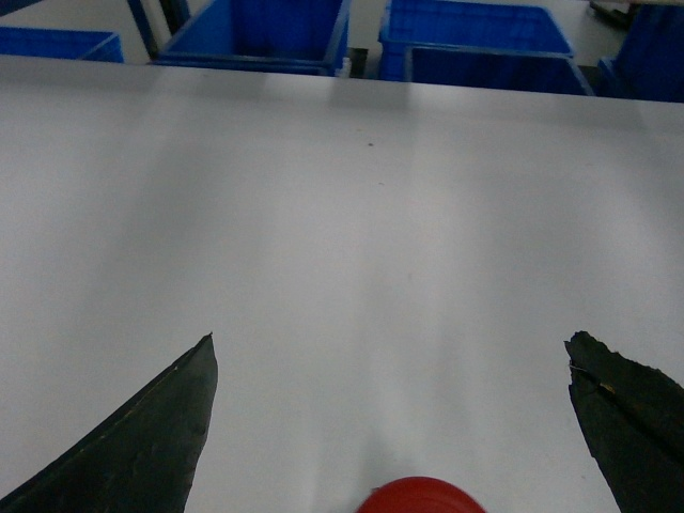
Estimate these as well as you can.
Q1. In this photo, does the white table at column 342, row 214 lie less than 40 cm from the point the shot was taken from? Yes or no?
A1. yes

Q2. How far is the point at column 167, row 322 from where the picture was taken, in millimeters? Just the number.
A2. 207

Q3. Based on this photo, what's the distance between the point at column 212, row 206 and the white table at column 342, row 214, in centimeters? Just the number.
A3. 7.6

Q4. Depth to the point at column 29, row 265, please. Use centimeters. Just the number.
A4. 22.6

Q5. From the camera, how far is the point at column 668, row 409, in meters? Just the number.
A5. 0.072

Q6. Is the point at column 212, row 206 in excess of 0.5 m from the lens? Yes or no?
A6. no

